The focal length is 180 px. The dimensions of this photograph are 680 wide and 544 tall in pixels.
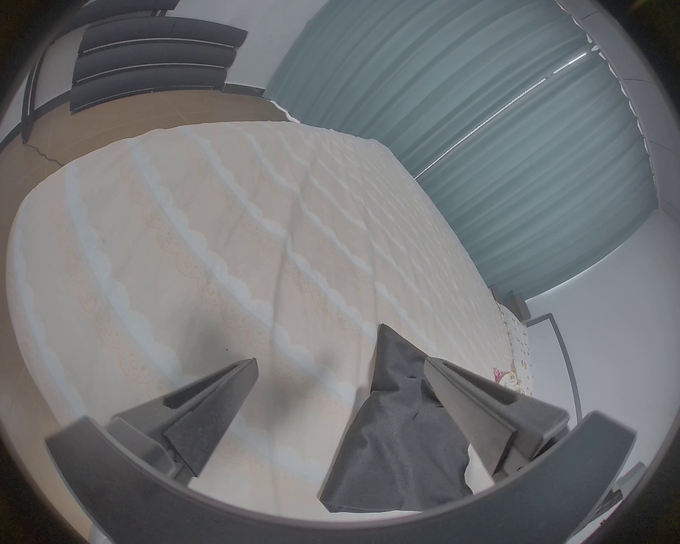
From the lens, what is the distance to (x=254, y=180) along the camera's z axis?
0.201m

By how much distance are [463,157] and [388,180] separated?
1.025 meters

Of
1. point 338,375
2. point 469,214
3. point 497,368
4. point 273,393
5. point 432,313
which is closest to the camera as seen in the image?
point 273,393

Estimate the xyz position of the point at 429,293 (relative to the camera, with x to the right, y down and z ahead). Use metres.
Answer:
(0.195, 0.047, 0.371)

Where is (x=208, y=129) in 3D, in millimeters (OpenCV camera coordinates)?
(-181, -197, 180)

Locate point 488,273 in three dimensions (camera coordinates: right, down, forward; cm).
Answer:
(146.4, 1.8, 149.2)

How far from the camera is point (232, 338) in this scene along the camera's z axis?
0.120 m

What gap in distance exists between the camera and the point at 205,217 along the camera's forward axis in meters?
0.143

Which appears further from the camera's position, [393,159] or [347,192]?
[393,159]

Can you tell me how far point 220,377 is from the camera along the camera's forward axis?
0.066m

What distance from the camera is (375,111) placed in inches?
44.88

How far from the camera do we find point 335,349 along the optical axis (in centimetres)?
17.4

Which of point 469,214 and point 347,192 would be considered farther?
point 469,214

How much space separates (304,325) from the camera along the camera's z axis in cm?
16.5

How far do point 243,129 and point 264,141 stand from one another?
0.040 metres

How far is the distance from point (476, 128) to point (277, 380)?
67.13 inches

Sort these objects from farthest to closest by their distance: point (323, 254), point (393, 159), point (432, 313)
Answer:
point (393, 159) > point (432, 313) > point (323, 254)

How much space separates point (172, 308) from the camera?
0.327ft

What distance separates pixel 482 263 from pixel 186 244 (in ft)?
6.554

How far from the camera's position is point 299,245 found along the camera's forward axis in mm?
204

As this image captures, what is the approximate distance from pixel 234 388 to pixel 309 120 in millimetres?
1963

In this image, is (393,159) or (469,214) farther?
(469,214)

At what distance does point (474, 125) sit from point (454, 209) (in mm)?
674
